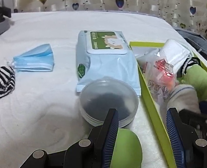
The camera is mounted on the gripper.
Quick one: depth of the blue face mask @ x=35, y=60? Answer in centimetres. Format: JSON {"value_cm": 27.9}
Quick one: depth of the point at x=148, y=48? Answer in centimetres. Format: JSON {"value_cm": 33.9}
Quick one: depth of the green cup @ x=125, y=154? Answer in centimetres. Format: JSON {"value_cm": 13.5}
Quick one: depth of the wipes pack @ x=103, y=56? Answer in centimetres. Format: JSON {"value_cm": 22.7}
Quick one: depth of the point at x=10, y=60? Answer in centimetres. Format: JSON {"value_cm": 31.4}
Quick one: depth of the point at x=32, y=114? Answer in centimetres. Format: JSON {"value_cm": 22.7}
